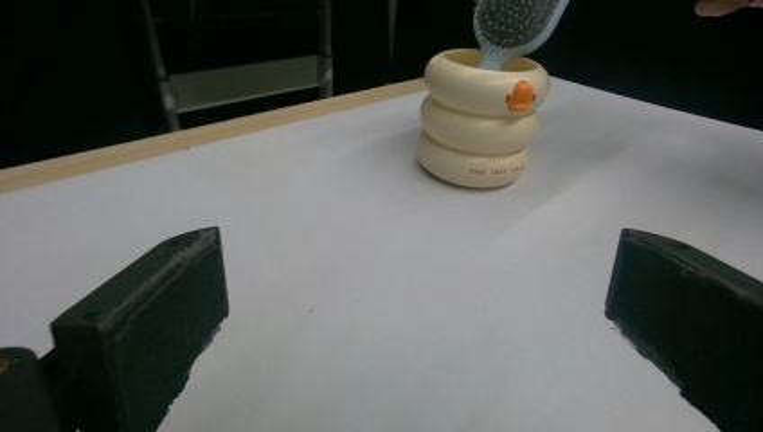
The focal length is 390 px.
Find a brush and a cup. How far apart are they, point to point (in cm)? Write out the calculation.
Brush: pixel (517, 22), depth ≈ 31.1 cm
Cup: pixel (483, 126), depth ≈ 30.6 cm
Gap across the image ≈ 9.0 cm
Depth gap = 31.1 − 30.6 = 0.5 cm
Straight-line distance = √(gap across the image² + depth gap²) = √(9.0² + 0.5²) = 9.0 cm
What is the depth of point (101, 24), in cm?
113.3
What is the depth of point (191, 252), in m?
0.07
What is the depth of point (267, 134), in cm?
41.3
